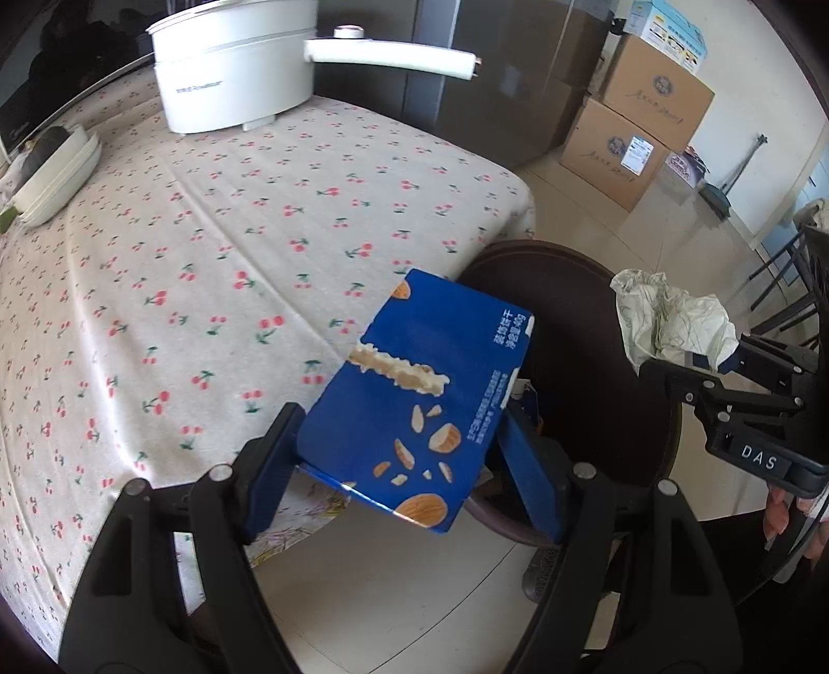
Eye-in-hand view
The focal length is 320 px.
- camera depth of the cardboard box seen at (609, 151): 77.0 centimeters.
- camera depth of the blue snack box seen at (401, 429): 9.7 centimeters.
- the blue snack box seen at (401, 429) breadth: 5.5 centimeters.
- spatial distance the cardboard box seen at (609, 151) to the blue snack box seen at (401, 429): 114.4 centimeters.
